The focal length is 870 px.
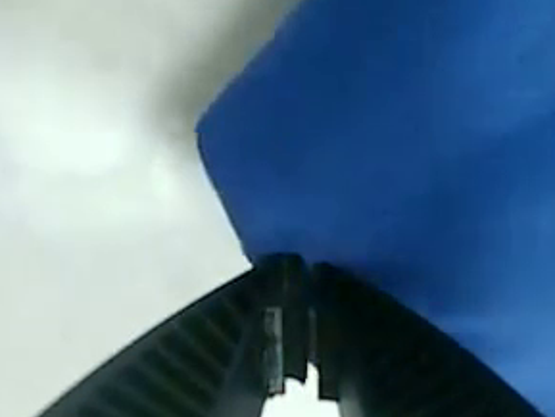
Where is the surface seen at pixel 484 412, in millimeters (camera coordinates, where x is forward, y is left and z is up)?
(98, -23, -23)

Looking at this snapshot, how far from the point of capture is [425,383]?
103mm

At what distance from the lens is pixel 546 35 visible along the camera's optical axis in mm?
116

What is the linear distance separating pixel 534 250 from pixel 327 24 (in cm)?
5.2

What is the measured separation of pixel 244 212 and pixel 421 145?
29 millimetres

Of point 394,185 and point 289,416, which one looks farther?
point 289,416

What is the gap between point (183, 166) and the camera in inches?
5.33

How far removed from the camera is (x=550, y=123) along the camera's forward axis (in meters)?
0.12

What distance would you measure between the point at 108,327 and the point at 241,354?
52mm

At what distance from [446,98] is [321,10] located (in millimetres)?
22

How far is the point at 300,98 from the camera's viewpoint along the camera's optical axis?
124 millimetres

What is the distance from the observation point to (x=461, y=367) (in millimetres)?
106

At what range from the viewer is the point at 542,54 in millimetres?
118

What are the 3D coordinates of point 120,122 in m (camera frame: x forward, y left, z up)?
(0.132, 0.024, 0.013)

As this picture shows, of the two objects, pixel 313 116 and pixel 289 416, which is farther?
pixel 289 416

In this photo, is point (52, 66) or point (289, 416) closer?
point (52, 66)

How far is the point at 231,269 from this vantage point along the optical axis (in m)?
0.15

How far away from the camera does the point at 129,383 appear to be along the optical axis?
10.3 centimetres

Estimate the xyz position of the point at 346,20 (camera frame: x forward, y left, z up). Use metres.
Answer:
(0.117, -0.009, 0.026)

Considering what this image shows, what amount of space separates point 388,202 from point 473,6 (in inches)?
1.33
